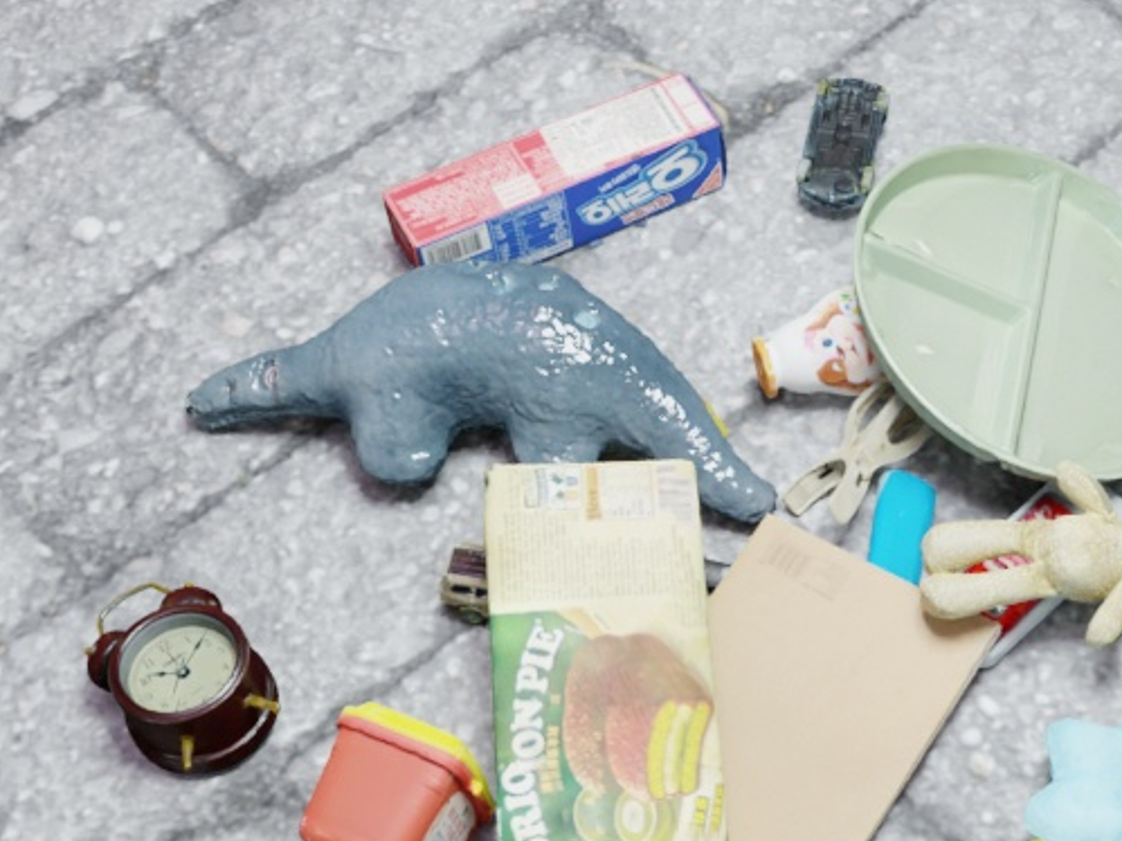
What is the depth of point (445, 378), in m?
1.141
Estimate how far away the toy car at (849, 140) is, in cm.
129.1
